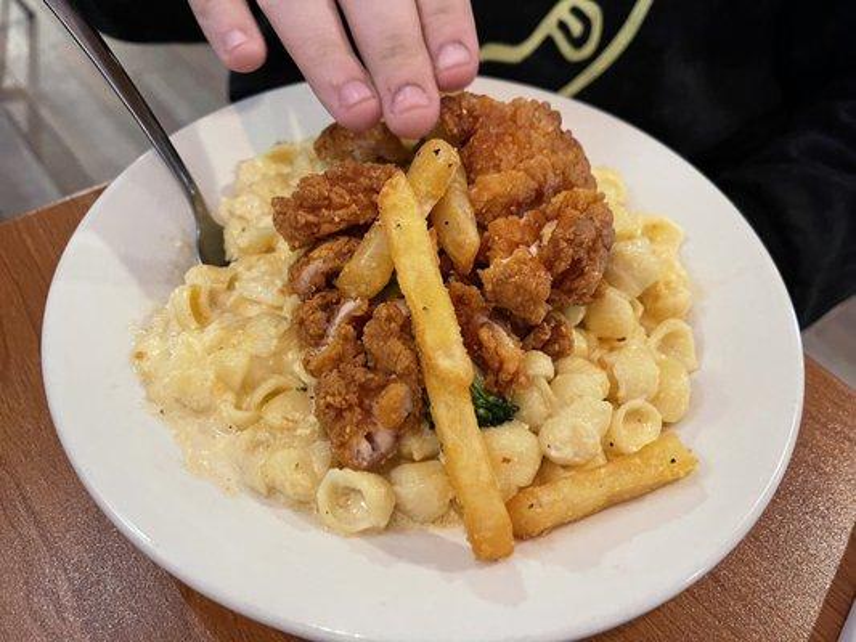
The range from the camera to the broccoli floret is 0.43 meters.
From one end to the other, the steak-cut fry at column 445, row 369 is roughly 0.13 meters.
